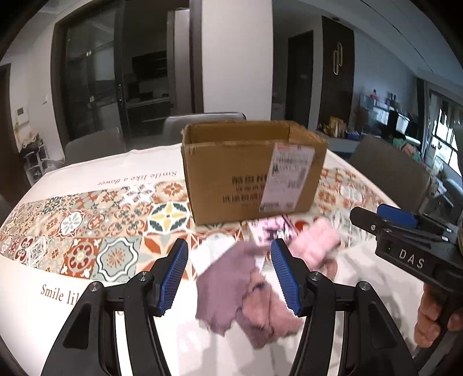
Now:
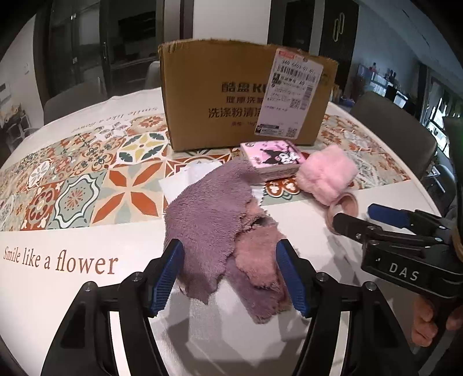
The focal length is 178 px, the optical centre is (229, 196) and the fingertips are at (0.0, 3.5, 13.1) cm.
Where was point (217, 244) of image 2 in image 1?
[231, 301]
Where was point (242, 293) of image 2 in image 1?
[246, 330]
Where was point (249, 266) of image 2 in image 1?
[250, 314]
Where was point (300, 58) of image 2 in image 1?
[295, 148]
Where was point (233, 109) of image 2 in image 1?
[242, 195]
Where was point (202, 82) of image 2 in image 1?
[217, 178]
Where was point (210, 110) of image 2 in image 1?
[224, 197]
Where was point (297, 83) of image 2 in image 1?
[293, 168]
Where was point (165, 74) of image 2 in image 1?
[188, 168]
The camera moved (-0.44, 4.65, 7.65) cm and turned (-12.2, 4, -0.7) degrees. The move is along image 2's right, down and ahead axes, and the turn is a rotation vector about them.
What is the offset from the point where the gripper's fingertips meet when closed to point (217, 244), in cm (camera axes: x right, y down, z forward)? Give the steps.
Same point in image 1: (231, 301)
Lens distortion: too large to triangulate
Depth by eye ≈ 12.3 cm
Right of the camera = (x - centre x) * depth / focal length = (217 - 229) * 12.3 / 178 = -0.8 cm
Down from the camera = (y - centre y) * depth / focal length = (244 - 196) * 12.3 / 178 = 3.3 cm
Offset = (right, down, depth) - fingertips = (-0.8, 3.3, 12.3) - (0.0, 3.5, 13.1) = (-0.8, -0.2, -0.8) cm
Between the fingers? yes
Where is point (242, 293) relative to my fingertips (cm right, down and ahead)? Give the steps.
Same point in image 1: (246, 330)
Lens distortion: too large to triangulate
Depth by eye ≈ 11.6 cm
Right of the camera ≈ 1.0 cm
Down from the camera ≈ 7.1 cm
Offset = (right, down, depth) - fingertips = (1.0, 7.1, 11.6) - (0.0, 3.5, 13.1) = (1.0, 3.6, -1.5) cm
Between the fingers? no
